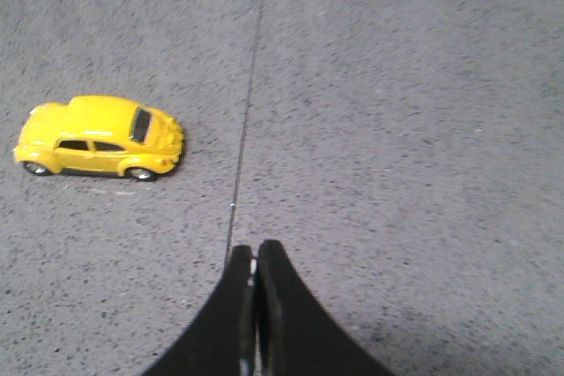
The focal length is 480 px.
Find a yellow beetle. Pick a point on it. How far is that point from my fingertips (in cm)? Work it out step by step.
Where the fingertips would meet: at (265, 281), depth ≈ 11.7 cm
Yellow beetle: at (97, 134), depth ≈ 29.2 cm
Forward = object depth - fingertip depth = 29.2 - 11.7 = 17.5 cm
Right of the fingertips ≈ -9.7 cm
Down from the fingertips ≈ -4.0 cm
Distance = √(forward² + right² + down²) = √(17.5² + (-9.7)² + (-4.0)²) = 20.4 cm
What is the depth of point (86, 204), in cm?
30.6
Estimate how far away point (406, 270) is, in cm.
27.3
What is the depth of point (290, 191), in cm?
30.5
